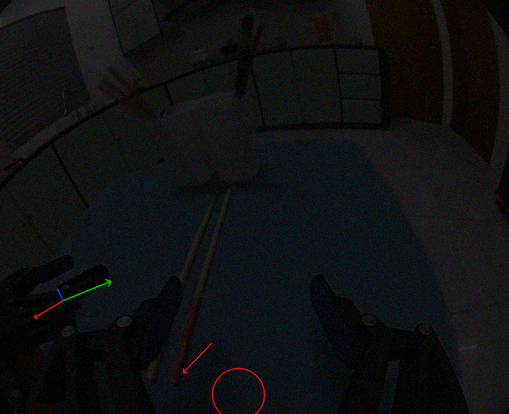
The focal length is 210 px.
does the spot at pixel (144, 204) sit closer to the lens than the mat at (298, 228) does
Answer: No
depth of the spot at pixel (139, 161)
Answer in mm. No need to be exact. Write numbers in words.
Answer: One thousand six hundred forty-three millimetres
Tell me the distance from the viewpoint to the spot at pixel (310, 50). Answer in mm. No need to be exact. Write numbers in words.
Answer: One thousand three hundred seventy-one millimetres
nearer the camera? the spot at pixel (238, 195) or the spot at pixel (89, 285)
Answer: The spot at pixel (89, 285)
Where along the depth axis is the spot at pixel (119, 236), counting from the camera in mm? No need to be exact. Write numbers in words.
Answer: Two hundred seventy-one millimetres
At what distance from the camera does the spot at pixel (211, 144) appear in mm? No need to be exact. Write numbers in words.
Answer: Two hundred eighty-three millimetres
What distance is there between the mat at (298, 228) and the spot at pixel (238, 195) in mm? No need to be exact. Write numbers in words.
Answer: One hundred two millimetres
